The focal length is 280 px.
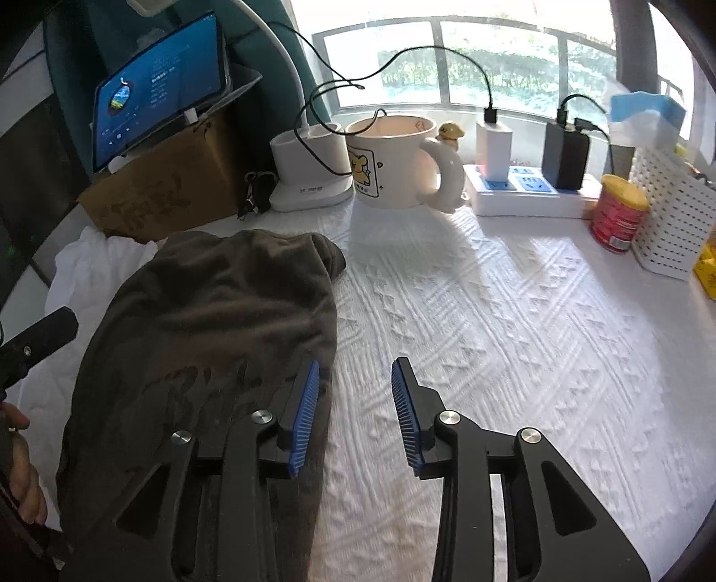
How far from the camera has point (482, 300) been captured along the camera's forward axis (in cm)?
18.2

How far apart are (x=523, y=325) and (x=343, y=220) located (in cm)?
19.5

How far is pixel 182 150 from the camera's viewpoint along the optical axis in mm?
248

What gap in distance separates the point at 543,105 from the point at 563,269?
1760mm

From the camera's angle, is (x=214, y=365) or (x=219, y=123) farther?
(x=219, y=123)

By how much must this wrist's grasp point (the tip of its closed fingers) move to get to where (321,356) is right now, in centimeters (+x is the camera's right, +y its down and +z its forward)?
(-1.9, -0.2, 2.0)

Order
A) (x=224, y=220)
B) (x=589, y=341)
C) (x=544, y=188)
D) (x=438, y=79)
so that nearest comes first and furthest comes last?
(x=589, y=341), (x=544, y=188), (x=224, y=220), (x=438, y=79)

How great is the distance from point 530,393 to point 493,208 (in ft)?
0.59

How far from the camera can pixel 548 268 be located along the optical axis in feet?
0.62

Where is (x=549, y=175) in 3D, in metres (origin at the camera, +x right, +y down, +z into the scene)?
(0.207, -0.125, 0.219)

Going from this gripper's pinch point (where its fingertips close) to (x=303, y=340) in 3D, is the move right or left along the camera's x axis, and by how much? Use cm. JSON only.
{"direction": "left", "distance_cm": 3.0}

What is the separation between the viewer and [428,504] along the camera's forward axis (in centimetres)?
10.6

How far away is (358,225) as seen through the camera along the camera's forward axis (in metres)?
0.26

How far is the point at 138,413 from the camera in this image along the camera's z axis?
13.3 cm

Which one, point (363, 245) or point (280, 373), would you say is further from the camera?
point (363, 245)

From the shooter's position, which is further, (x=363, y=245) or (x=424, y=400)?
(x=363, y=245)

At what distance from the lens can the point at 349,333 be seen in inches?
7.27

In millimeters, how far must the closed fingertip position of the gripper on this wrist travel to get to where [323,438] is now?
44

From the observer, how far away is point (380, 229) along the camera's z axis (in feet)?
0.83

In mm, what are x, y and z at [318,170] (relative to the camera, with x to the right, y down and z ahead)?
(-42, -145, 301)

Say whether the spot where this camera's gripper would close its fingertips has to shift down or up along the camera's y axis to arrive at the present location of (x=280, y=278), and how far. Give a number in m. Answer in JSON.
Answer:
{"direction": "up", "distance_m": 0.047}

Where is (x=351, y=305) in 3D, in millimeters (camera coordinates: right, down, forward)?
(-2, 9, 200)

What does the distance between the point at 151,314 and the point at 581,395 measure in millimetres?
307

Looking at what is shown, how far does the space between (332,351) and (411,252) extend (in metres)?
0.12

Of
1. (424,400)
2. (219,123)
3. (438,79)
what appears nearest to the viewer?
(424,400)

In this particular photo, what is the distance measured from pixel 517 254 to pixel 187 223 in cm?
39.2

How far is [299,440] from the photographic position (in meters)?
0.08
